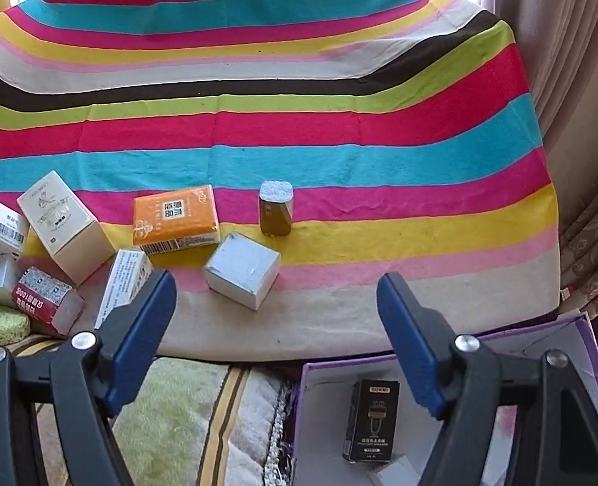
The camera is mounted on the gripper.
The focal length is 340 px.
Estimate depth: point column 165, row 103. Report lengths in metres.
0.404 m or so.
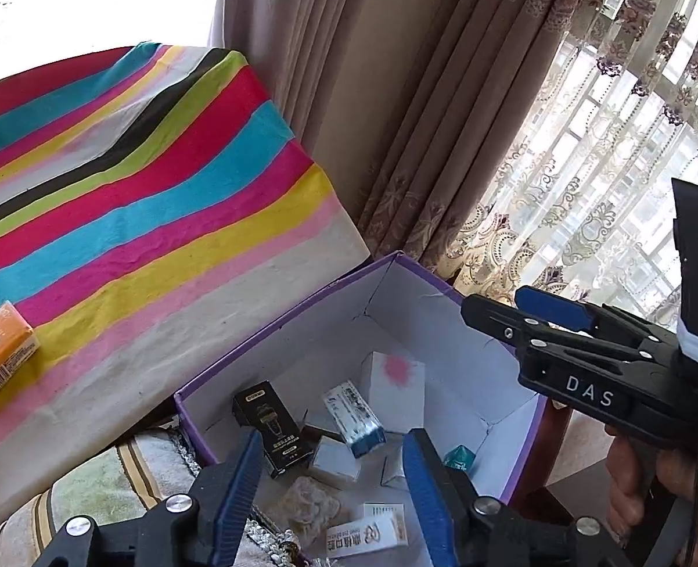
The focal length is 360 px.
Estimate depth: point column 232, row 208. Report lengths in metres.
0.393 m or so.
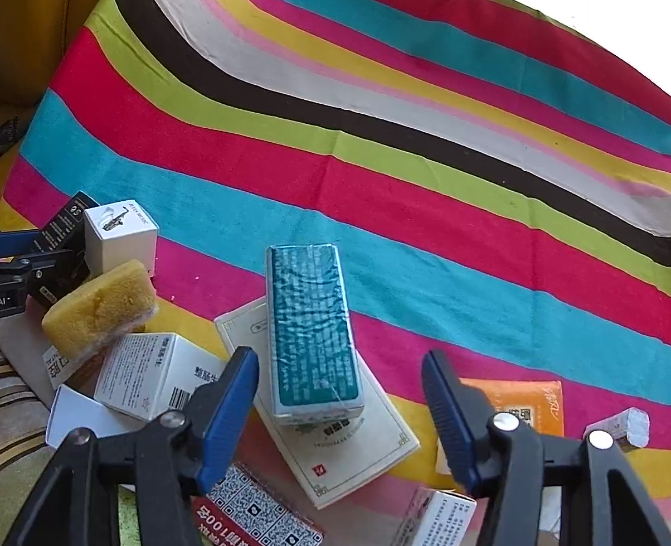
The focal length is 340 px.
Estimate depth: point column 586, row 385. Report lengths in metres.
0.190 m or so.
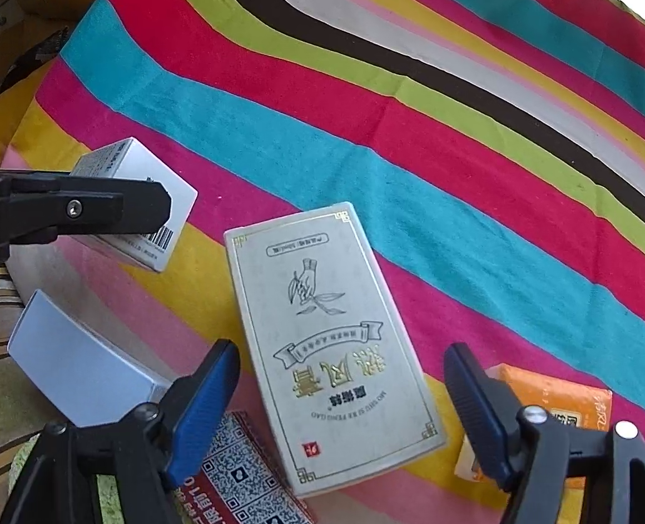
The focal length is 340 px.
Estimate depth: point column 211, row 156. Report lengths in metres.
0.210 m or so.
